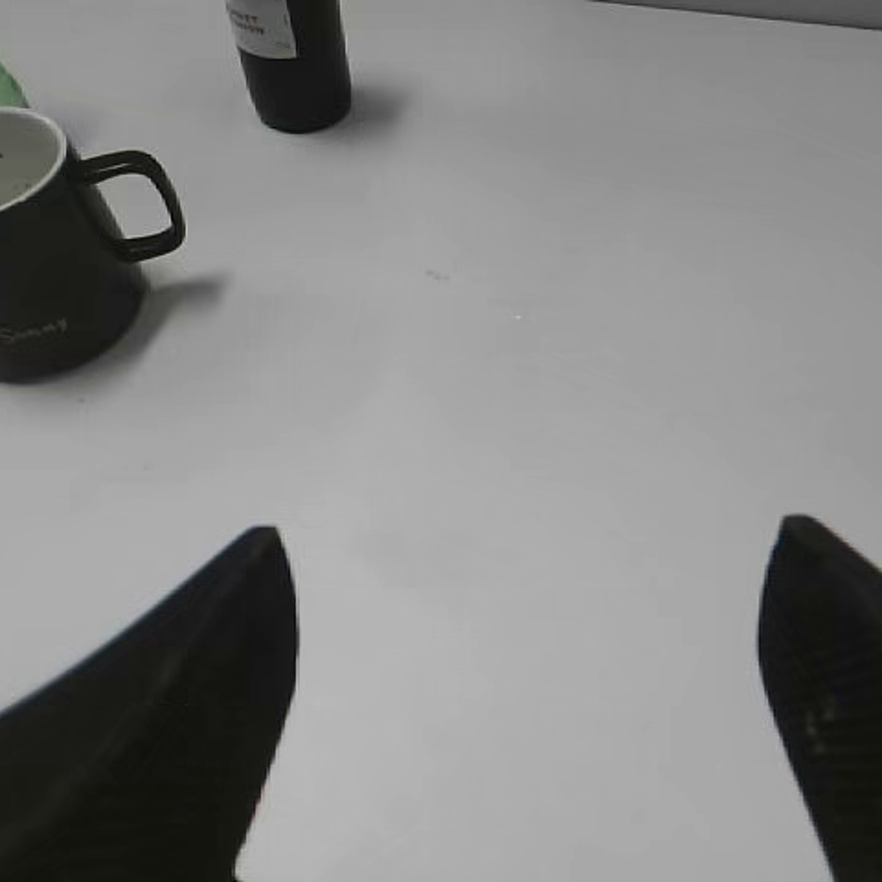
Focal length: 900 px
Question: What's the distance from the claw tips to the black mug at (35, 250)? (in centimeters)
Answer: That's about 32.7 centimeters.

